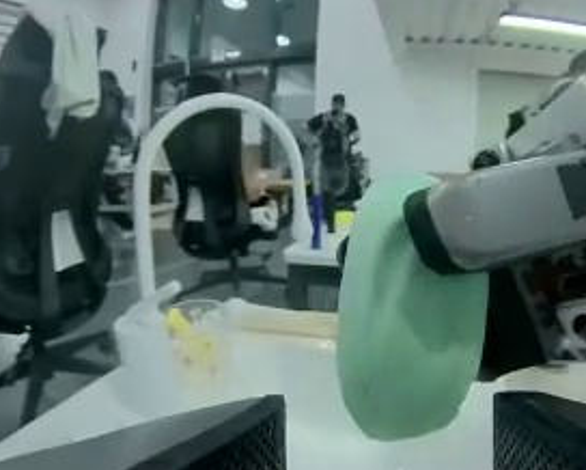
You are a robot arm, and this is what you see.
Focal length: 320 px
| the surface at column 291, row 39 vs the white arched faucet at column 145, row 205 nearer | The white arched faucet at column 145, row 205 |
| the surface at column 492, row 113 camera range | 386 cm |
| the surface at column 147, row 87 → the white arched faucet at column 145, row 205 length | 641 cm |
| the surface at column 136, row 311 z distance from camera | 35 cm |
